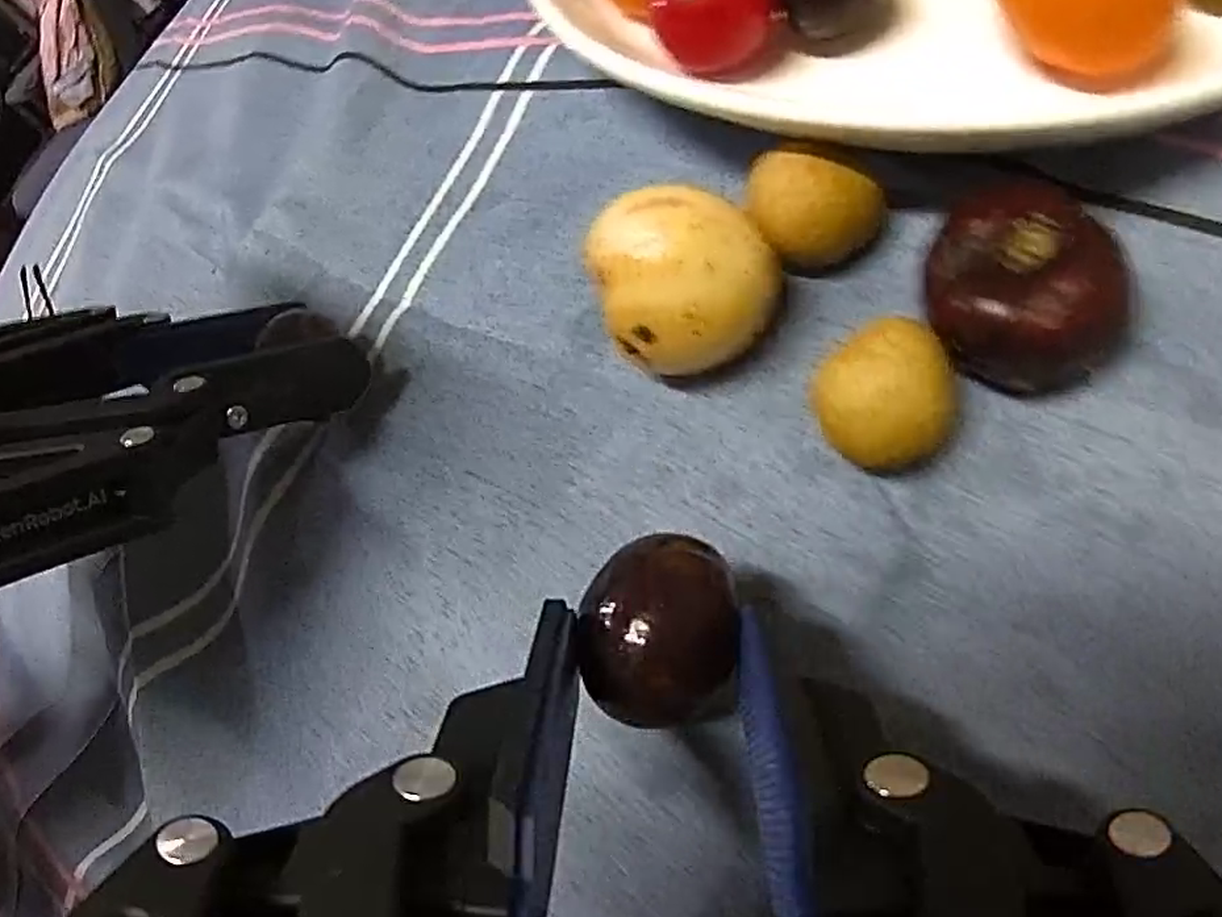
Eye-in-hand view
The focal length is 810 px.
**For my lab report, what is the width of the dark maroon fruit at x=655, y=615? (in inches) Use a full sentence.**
The breadth of the dark maroon fruit at x=655, y=615 is about 1.0 in.

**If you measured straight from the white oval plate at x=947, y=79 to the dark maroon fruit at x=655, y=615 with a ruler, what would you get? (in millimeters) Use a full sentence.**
Measured in 3D, the distance from the white oval plate at x=947, y=79 to the dark maroon fruit at x=655, y=615 is 141 mm.

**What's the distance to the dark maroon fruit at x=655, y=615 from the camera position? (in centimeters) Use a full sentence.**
In camera coordinates, the dark maroon fruit at x=655, y=615 has a depth of 11.7 cm.

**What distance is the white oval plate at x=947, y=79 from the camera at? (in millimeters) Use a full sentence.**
In this image, the depth of the white oval plate at x=947, y=79 is roughly 173 mm.

